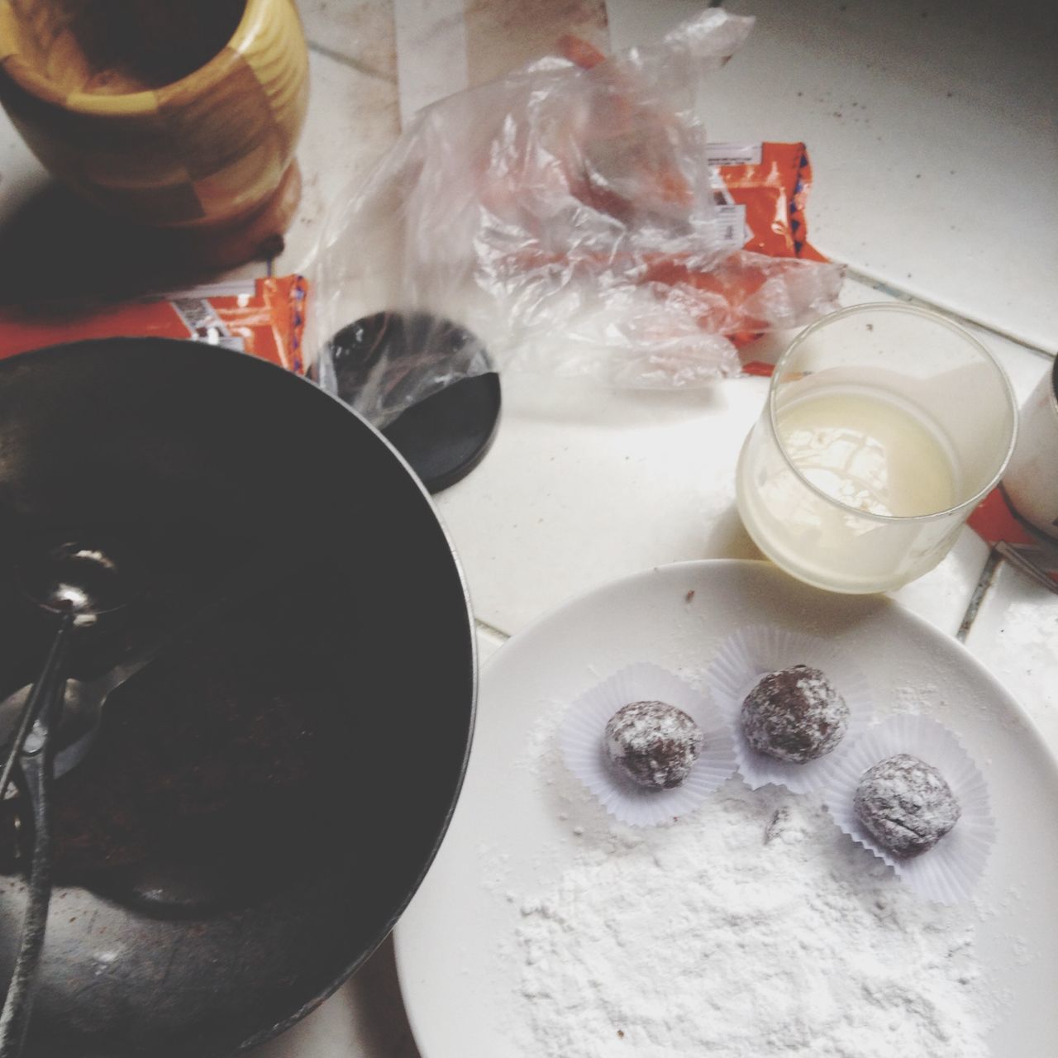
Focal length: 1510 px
- the glass of milk at x=874, y=446 → the white paper cupcake liner at x=963, y=780 length: 4.4 in.
- the crumpled plastic wrap at x=559, y=233 → the chocolate truffle ball at x=906, y=805 length: 9.2 in.
- the glass of milk at x=874, y=446_width: 3.1 in.
- the chocolate truffle ball at x=906, y=805 real width: 1.2 in.
- the white paper cupcake liner at x=963, y=780 width: 2.4 in.
